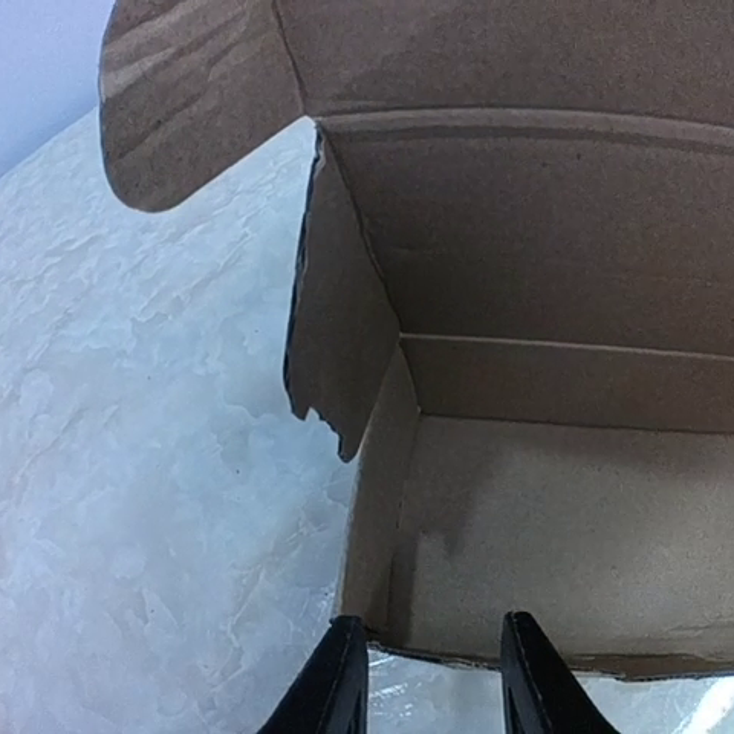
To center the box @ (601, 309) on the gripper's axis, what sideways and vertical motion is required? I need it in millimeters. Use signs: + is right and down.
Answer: [45, -41]
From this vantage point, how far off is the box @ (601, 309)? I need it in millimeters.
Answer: 137
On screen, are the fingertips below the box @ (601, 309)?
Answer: yes
